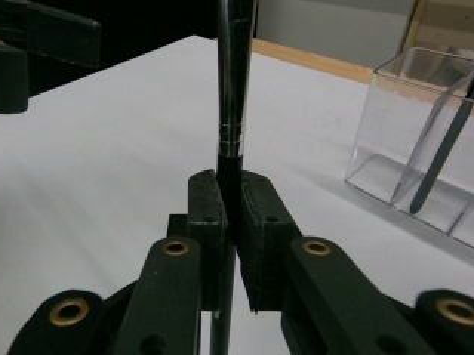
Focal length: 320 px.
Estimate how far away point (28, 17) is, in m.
0.170
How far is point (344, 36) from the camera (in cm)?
138.2
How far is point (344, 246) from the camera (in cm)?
23.4
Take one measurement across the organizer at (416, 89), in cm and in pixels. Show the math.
True size ~ 12.1 cm
Edge pixels: (428, 223), (461, 56)
Apparent size = sqrt((461 - 428)**2 + (223 - 56)**2) = 170 px
